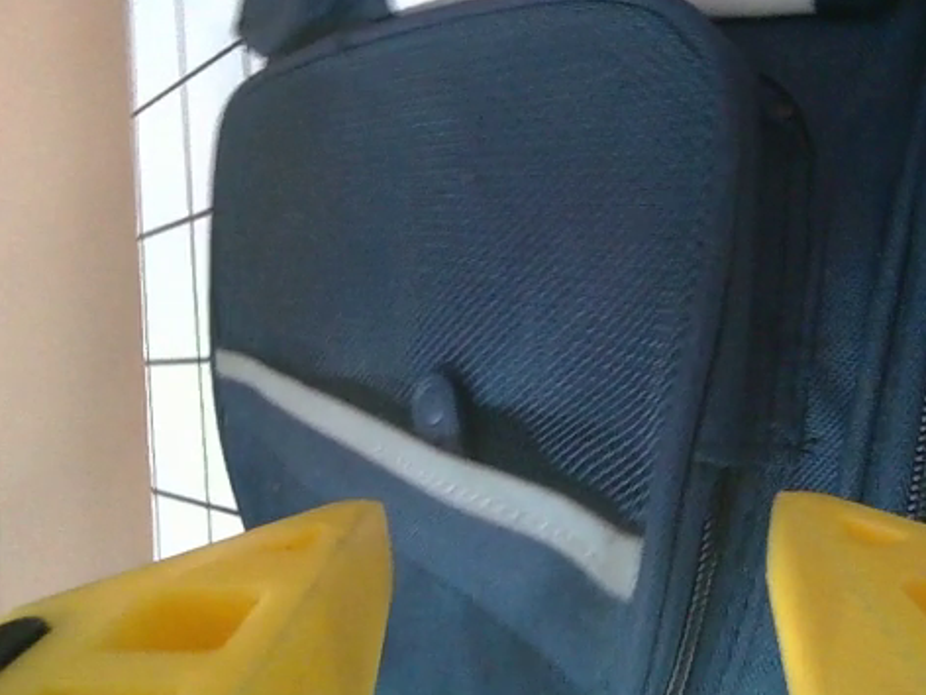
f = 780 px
State the lateral offset of the bag at (603, 260) with respect to the gripper tips.
right 0.2 inches
How far does the arm still need to advance before the fingertips are even with the bag at (603, 260)?
[A] 1.2 inches
[B] 2.4 inches
[C] 4.9 inches
[B] 2.4 inches
Up-down offset from the TCP line to the bag at (603, 260), per the wrist camera?
up 0.2 inches
